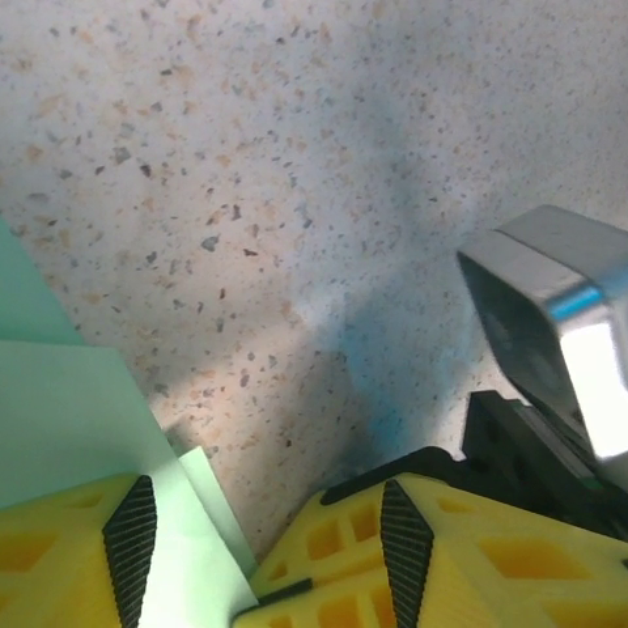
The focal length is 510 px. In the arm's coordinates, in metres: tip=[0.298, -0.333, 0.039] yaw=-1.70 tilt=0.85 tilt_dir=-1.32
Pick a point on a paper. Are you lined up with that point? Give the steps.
Paper: at (196, 465)
Spot straight below the gripper: (188, 458)
Error right in the picture ≈ 0.005 m
Error up in the picture ≈ -0.004 m
Picture right, in the arm's axes = (cos(yaw), sin(yaw)) = (cos(-1.70), sin(-1.70)) = (-0.129, -0.992)
Picture up, in the arm's axes = (-sin(yaw), cos(yaw)) = (0.992, -0.129)
Move = error right × picture right + error up × picture up = 0.005 × (-0.129, -0.992) + (-0.004) × (0.992, -0.129) = (-0.005, -0.004) m
New position = tip + move = (0.298, -0.333) + (-0.005, -0.004) = (0.293, -0.337) m
Distance to move = √((-0.005)² + (-0.004)²) = 0.006 m
Lined up (within 0.02 m)? 0.006 < 0.02, so yes
